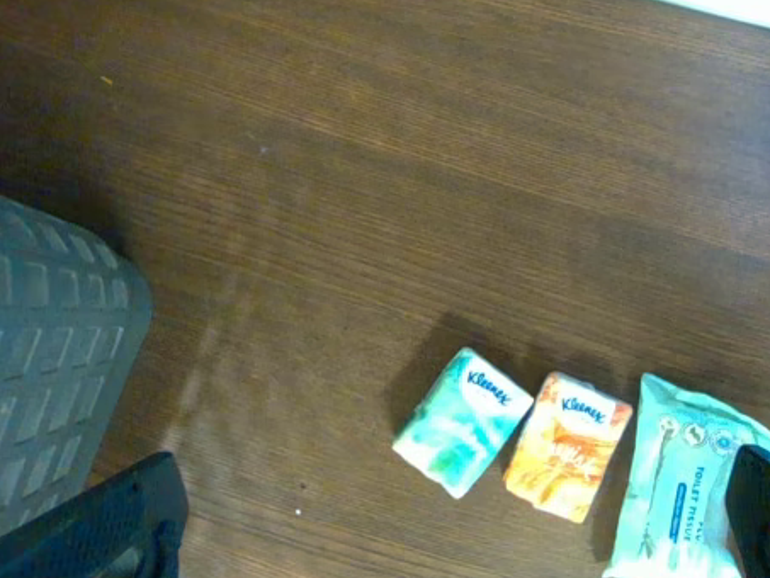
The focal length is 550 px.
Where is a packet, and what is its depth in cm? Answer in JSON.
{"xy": [578, 420], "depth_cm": 32.8}
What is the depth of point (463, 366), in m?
0.33
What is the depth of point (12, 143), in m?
0.39
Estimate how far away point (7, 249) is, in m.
0.24
